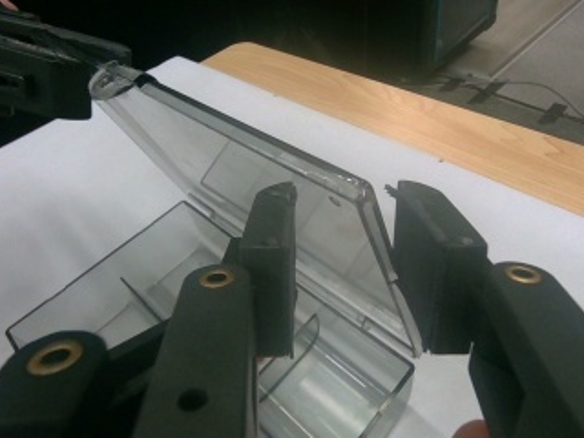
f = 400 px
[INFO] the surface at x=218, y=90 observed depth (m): 0.459
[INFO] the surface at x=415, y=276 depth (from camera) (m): 0.085
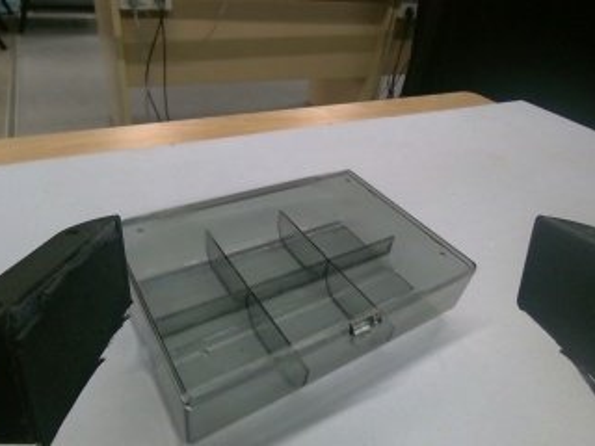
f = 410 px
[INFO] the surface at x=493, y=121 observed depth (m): 0.596
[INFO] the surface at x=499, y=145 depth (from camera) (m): 0.528
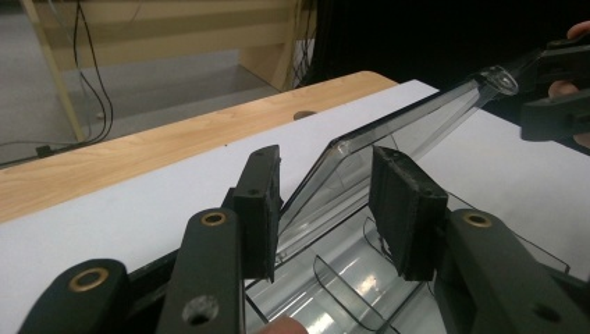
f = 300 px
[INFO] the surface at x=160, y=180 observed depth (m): 0.280
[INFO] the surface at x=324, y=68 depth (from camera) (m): 1.487
